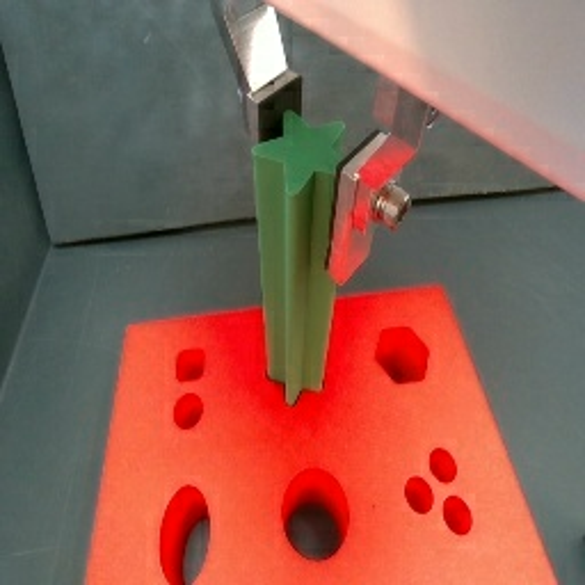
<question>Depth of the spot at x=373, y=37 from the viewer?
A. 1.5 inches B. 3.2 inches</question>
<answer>B. 3.2 inches</answer>
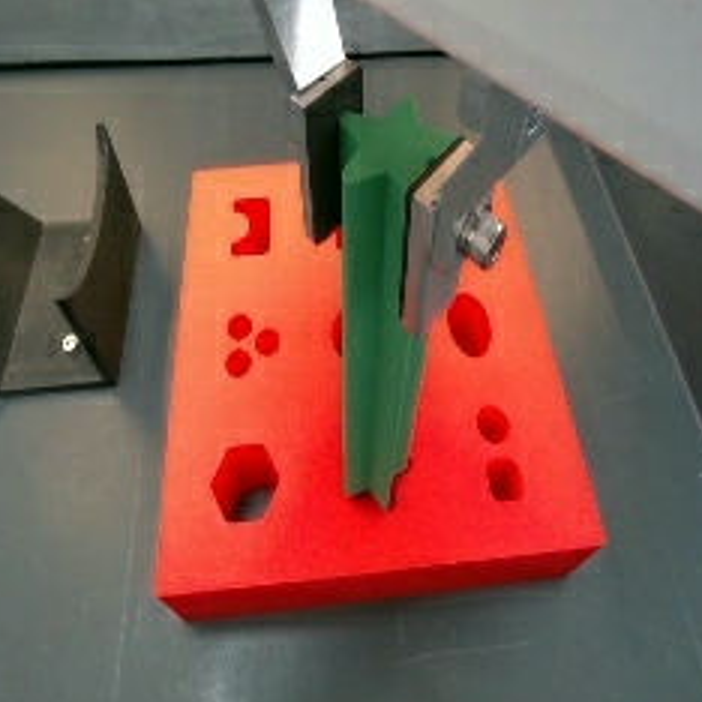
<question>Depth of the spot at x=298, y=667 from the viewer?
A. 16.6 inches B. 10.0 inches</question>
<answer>B. 10.0 inches</answer>
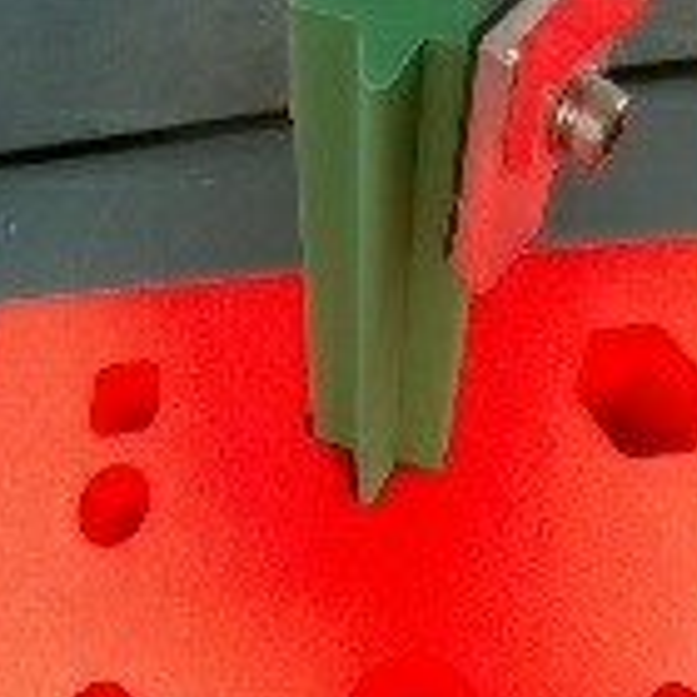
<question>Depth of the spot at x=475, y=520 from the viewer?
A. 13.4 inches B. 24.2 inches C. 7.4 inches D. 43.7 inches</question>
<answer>C. 7.4 inches</answer>
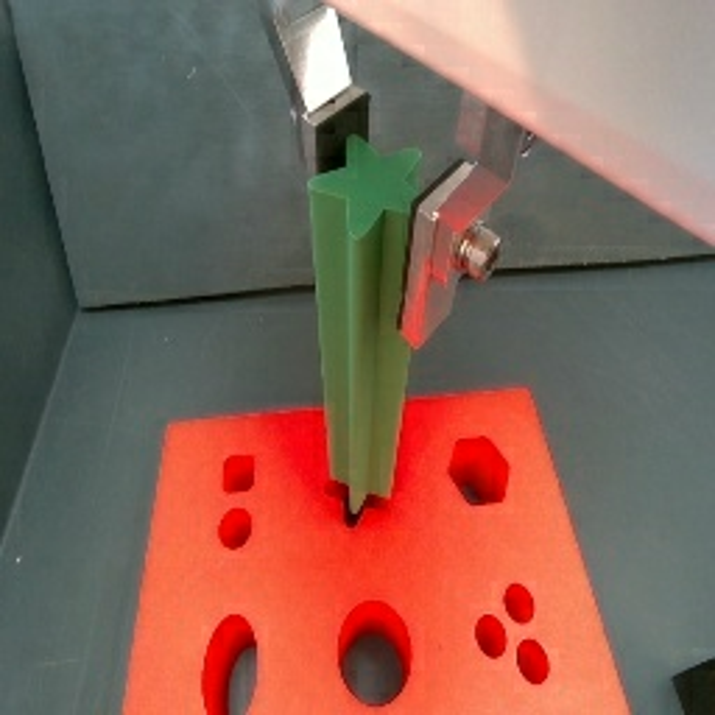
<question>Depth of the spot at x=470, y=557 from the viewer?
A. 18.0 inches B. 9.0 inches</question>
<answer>B. 9.0 inches</answer>
